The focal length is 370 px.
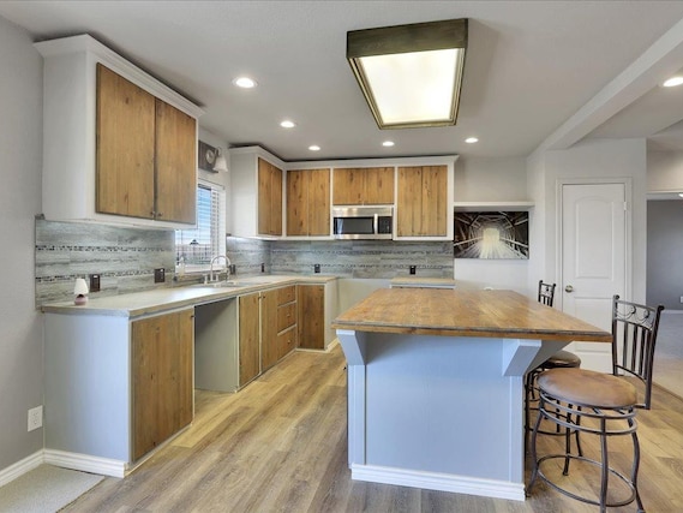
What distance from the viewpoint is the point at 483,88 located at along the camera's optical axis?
268 centimetres

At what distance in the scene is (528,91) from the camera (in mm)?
2733

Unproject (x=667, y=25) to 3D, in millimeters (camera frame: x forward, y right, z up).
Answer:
(1926, 1715, 1210)

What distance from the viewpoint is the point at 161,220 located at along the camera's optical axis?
2.66m

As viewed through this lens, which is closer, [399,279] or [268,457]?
[268,457]

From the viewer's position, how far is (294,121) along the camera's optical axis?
3418 mm

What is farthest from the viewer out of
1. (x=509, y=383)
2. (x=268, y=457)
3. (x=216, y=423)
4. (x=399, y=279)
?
(x=399, y=279)

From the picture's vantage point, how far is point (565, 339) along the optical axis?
1.54m

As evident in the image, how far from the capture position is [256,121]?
343cm

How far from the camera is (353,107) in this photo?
10.0 feet

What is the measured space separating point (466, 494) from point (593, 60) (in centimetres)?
263

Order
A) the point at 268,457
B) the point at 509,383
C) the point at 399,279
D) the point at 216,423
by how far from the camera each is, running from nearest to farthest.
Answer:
the point at 509,383 < the point at 268,457 < the point at 216,423 < the point at 399,279

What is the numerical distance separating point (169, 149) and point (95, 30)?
0.82m

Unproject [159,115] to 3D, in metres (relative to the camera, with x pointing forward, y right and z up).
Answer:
(2.60, -1.28, 0.98)

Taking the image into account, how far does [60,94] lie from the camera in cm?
212

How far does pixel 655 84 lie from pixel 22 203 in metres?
3.89

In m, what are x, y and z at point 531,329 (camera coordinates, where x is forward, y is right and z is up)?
(1.56, 0.80, -0.31)

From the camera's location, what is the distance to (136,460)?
6.88 ft

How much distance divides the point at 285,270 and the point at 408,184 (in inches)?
82.1

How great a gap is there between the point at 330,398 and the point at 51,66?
294cm

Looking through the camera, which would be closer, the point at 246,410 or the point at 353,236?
the point at 246,410

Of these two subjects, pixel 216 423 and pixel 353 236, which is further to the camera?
pixel 353 236

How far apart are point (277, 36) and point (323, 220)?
287 centimetres
